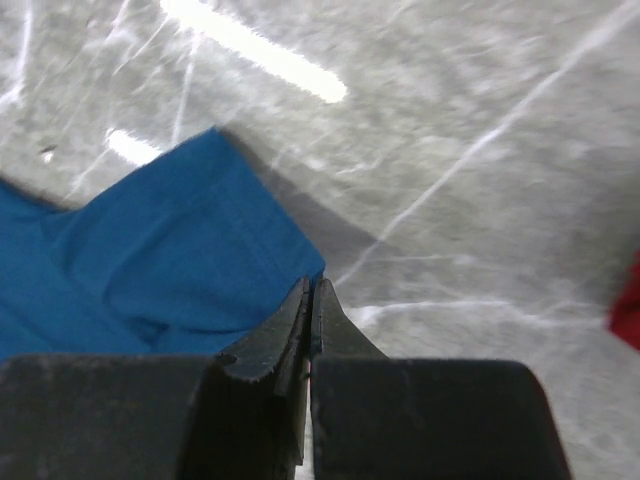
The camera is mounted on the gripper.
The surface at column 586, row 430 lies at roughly 0.24 metres from the camera.
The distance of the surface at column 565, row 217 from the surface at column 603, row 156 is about 0.03 metres.
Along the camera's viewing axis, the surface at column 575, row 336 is 0.22 metres out.
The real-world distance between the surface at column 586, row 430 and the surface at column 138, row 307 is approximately 0.30 metres.
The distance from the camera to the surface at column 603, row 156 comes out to 0.19 metres.
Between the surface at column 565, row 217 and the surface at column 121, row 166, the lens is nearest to the surface at column 565, row 217.
